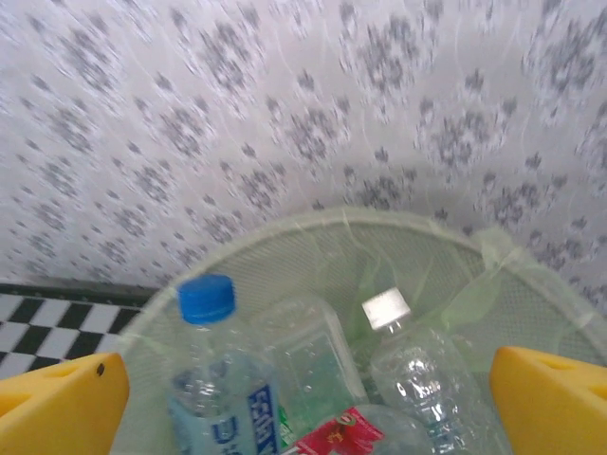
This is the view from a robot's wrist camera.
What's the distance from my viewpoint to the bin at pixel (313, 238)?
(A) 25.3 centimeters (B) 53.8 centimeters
(A) 25.3 centimeters
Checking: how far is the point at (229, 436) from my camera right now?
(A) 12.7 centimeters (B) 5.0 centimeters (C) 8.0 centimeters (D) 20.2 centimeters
(D) 20.2 centimeters
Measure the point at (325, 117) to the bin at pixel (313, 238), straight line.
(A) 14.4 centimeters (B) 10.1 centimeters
(B) 10.1 centimeters
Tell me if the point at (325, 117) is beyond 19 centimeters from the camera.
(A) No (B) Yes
(B) Yes
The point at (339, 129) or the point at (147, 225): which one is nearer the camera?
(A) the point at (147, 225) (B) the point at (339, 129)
(B) the point at (339, 129)
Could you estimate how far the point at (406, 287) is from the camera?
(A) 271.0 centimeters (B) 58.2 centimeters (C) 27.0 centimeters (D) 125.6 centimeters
(C) 27.0 centimeters
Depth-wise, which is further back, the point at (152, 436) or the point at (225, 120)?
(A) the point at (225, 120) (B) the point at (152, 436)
(A) the point at (225, 120)
